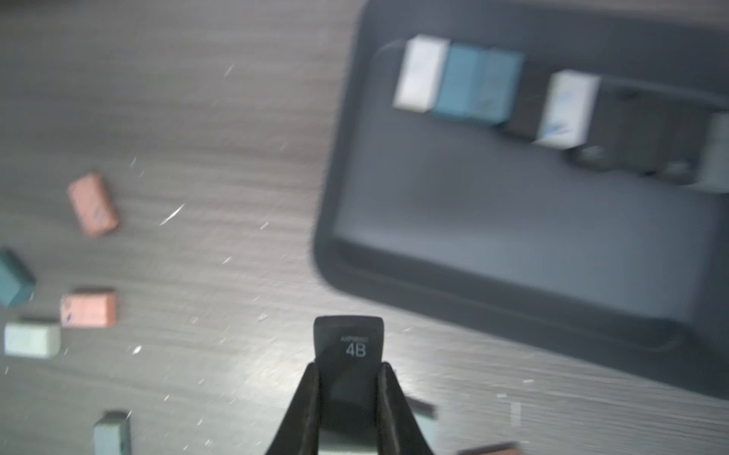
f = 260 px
> For someone facing the lens head-on, which arm, left or right, would have to reach across their body to touch the pale eraser seen at [573, 86]?
right
> With only rightward moves allowed in the camera's view, which of the pale eraser seen at [573, 86] or the blue eraser seen at [454, 101] should be moved to close the gap between them?
the blue eraser
